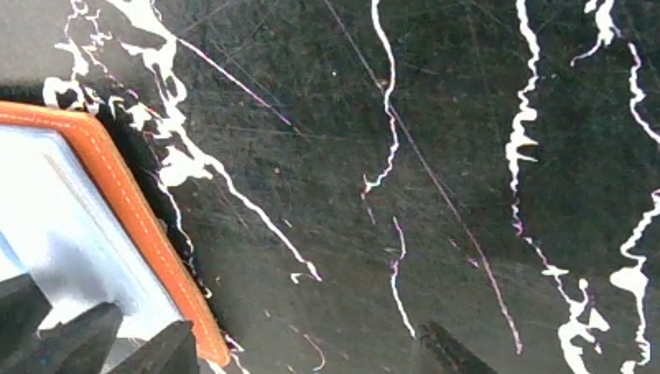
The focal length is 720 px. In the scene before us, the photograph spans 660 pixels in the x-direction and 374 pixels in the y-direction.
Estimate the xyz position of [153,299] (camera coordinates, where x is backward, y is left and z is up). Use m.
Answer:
(-0.227, 0.057, -0.036)

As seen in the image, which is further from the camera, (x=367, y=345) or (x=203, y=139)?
(x=367, y=345)

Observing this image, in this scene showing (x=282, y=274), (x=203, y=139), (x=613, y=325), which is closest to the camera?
(x=613, y=325)

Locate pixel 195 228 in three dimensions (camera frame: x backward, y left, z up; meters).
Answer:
(-0.204, 0.039, -0.012)

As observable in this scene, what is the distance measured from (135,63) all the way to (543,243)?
0.102m

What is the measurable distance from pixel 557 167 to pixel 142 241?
0.125m

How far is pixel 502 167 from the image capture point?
14.2 centimetres

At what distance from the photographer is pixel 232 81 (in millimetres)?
161

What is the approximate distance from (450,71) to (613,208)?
0.133ft

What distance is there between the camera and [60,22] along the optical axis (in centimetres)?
17.4

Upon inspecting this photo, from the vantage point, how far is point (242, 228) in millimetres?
194

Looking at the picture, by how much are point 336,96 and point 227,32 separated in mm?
27

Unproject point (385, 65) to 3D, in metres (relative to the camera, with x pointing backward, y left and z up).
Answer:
(-0.140, -0.011, 0.023)

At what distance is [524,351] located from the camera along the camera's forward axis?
0.174 m

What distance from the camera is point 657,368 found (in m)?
0.157

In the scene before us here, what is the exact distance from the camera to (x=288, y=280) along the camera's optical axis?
0.200m

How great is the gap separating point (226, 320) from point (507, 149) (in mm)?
125

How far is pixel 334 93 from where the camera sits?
150mm

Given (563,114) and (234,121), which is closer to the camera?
(563,114)

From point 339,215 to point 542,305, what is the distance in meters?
0.051

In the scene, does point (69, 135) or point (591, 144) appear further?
point (69, 135)

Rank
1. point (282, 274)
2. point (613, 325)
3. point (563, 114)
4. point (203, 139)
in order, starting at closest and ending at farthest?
1. point (563, 114)
2. point (613, 325)
3. point (203, 139)
4. point (282, 274)

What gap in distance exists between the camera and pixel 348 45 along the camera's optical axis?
0.141 meters
